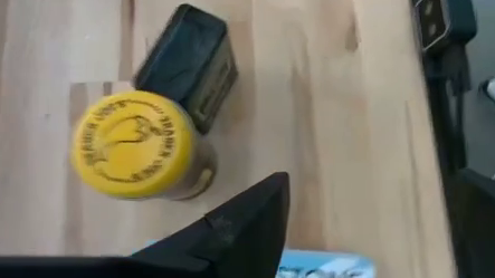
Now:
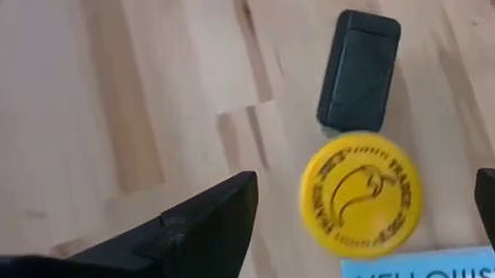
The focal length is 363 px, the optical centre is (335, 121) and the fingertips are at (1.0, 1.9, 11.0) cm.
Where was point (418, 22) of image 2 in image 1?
[280, 46]
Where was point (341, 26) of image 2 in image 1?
[177, 15]
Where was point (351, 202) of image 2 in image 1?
[117, 144]
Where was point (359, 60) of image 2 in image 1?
[183, 46]
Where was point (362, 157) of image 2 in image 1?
[140, 109]
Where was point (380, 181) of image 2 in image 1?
[148, 131]
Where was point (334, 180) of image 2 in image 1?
[110, 122]
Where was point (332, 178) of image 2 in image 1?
[109, 120]
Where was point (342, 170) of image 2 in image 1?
[119, 115]
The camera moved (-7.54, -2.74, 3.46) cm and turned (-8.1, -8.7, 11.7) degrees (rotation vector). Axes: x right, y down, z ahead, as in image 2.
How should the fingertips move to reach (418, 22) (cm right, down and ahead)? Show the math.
In image 1: (280, 46)
Lens distortion: small
With the camera's turn undone = (280, 46) rotated by (8.1, 8.7, -11.7) degrees = (315, 0)
Disparity in x = 315 − 418 = -103 px
Pixels from centre = 315 − 335 = -20 px
Depth = (focal length × move right − pixels from centre × move ahead) / disparity = (363 × (-7.54) − (-20) × 3.46) / (-103) = (-2737.02 − (-69.2)) / (-103) = -2667.82 / (-103) = 25.9 cm
Right of the camera = (x − centre x) × depth / focal length = (418 − 335) × 25.9 / 363 = 5.9 cm
Down from the camera = (y − centre y) × depth / focal length = (22 − 121) × 25.9 / 363 = -7.1 cm
From the fingertips = (right, down, depth) − fingertips = (5.9, -7.1, 25.9) − (1.0, 1.9, 11.0) = (4.9, -9.0, 14.9) cm
Between the fingers? no
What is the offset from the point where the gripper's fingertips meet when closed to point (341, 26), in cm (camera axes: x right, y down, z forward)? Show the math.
In image 1: (177, 15)
Lens distortion: small
With the camera's turn undone = (177, 15) rotated by (8.1, 8.7, -11.7) degrees = (210, -6)
Disparity in x = 210 − 341 = -131 px
Pixels from centre = 210 − 335 = -125 px
Depth = (focal length × move right − pixels from centre × move ahead) / disparity = (363 × (-7.54) − (-125) × 3.46) / (-131) = (-2737.02 − (-432.5)) / (-131) = -2304.52 / (-131) = 17.6 cm
Right of the camera = (x − centre x) × depth / focal length = (341 − 335) × 17.6 / 363 = 0.3 cm
Down from the camera = (y − centre y) × depth / focal length = (26 − 121) × 17.6 / 363 = -4.6 cm
From the fingertips = (right, down, depth) − fingertips = (0.3, -4.6, 17.6) − (1.0, 1.9, 11.0) = (-0.7, -6.5, 6.6) cm
Between the fingers? no
